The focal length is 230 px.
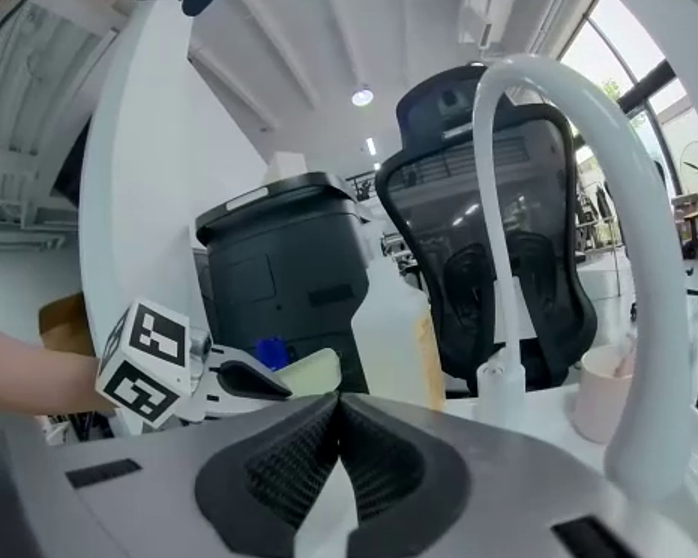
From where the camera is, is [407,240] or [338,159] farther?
[338,159]

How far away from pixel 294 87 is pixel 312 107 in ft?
2.352

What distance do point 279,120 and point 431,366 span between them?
275.98 inches

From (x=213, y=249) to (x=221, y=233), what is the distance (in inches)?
2.59

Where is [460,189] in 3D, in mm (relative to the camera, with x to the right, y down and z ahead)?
(279, -223, 520)

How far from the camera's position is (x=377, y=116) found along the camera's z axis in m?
5.234

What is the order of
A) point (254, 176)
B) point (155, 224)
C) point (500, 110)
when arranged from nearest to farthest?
point (500, 110), point (155, 224), point (254, 176)

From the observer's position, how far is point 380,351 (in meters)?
0.224

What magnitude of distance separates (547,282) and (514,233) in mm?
164

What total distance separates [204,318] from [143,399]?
1.736ft

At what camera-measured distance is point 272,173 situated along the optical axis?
178.5 centimetres

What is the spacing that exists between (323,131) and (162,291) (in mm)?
6464

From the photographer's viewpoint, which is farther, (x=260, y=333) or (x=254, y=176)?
(x=254, y=176)

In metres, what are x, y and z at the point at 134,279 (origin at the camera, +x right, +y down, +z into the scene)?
(-0.493, 0.002, 0.401)

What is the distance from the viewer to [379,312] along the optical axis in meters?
0.228

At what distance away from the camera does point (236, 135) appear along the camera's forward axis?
256.9 cm

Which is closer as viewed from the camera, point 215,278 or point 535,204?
point 535,204

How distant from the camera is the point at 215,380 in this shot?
0.202 meters

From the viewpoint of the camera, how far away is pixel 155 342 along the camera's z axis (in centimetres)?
14.6

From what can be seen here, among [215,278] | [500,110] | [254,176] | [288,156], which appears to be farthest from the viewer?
[254,176]

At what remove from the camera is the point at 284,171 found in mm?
1698

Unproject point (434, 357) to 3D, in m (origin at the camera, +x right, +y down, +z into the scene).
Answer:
(0.097, 0.089, 0.243)

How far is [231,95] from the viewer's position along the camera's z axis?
4.089m
